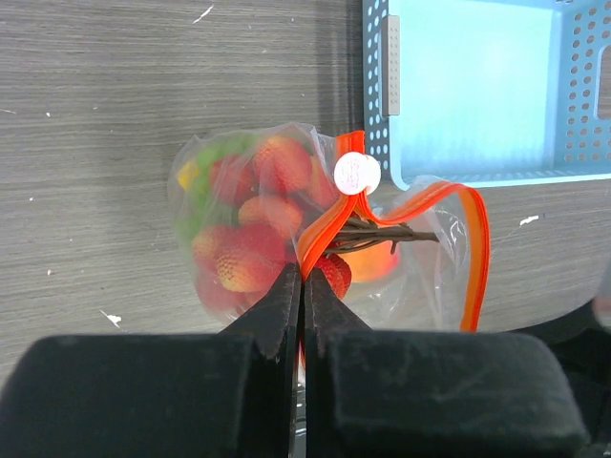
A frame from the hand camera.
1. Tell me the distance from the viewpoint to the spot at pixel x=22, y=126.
30.6 centimeters.
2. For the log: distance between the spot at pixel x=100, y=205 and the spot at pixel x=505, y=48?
46.8 centimeters.
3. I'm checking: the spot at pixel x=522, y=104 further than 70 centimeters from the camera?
No.
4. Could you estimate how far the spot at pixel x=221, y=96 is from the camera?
34.9 centimeters.
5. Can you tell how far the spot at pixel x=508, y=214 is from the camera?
47.2 centimeters.
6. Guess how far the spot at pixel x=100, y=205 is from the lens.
33.2 centimeters.
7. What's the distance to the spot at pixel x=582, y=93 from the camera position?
42.9 centimeters.
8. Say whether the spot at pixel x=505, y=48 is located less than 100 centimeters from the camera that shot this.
Yes.
